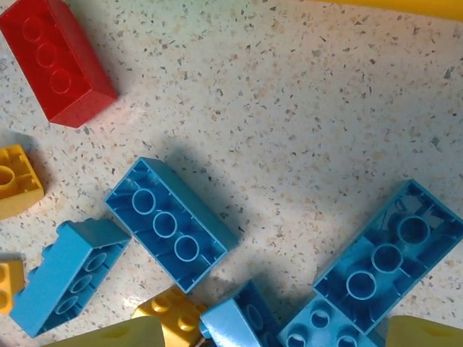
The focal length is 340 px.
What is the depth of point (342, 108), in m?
0.165
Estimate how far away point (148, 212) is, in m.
0.165
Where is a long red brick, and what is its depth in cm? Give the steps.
Position in the image: (53, 60)
Edge pixels: (25, 76), (88, 40)
Size in the image = sqrt((88 - 25)^2 + (76 - 40)^2) = 73 px
True size ≈ 3.8 cm
Depth = focal length * true size / size in the image = 340 * 3.8 / 73 = 17.7 cm
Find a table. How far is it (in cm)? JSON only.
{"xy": [335, 85], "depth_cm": 16.5}
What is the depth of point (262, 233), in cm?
17.7
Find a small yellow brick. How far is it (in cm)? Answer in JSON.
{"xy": [178, 320], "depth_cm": 16.1}
